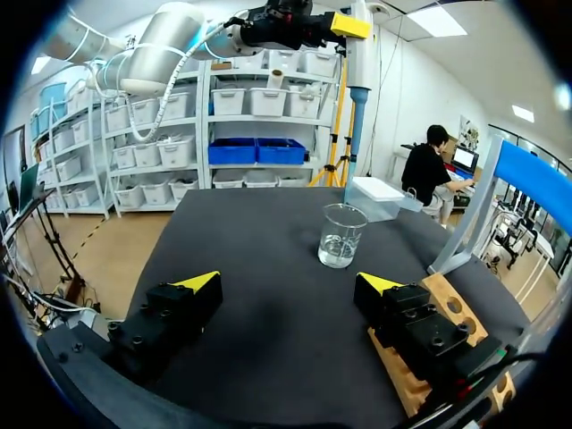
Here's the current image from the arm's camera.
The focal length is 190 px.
- Which one's nearer, the spot at pixel (297, 210) or the spot at pixel (259, 279)?
- the spot at pixel (259, 279)
- Between the spot at pixel (133, 243) and the spot at pixel (287, 364), what's the distance, in millimetres?
- 1771 mm
- How far away from the viewer does the spot at pixel (133, 243) sit, in millimetres?
- 1231 mm
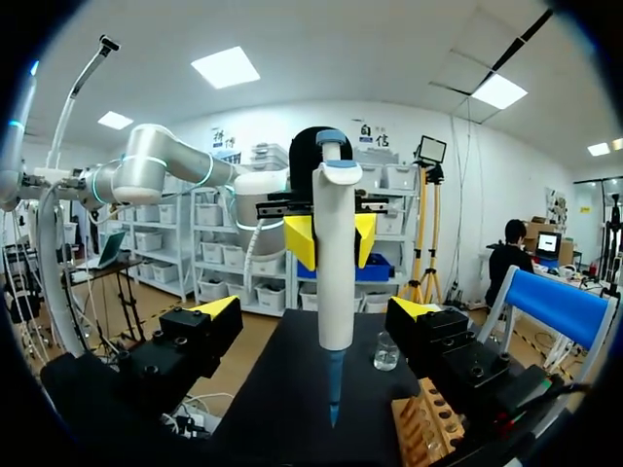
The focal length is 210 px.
- Between the spot at pixel (423, 239) and the spot at pixel (205, 247), what's the distance, in millimetres?
- 2515 mm
- How far away from the viewer does the spot at pixel (205, 247) sit, in millimetres?
- 2051 mm
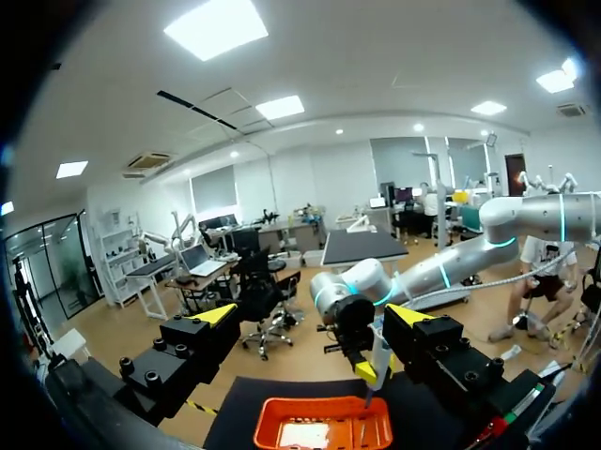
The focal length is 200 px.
- Between the spot at pixel (249, 230) and the spot at pixel (176, 164), what's the distance, in millimetres?
- 2231 mm
- How far away from the viewer does the spot at pixel (178, 234) sit, in millimetres?
- 2453 mm
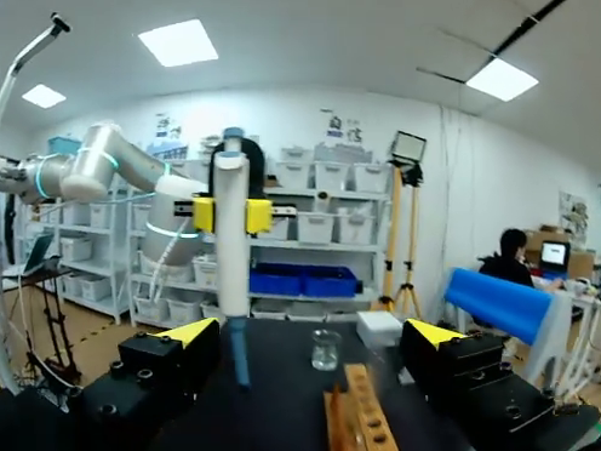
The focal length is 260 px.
- Between the spot at pixel (429, 205) and the spot at pixel (404, 72), what's the distance, in millimetres?
- 1416 mm
- How far away from the viewer does the spot at pixel (429, 205) sit, in millimetres?
- 2475 mm
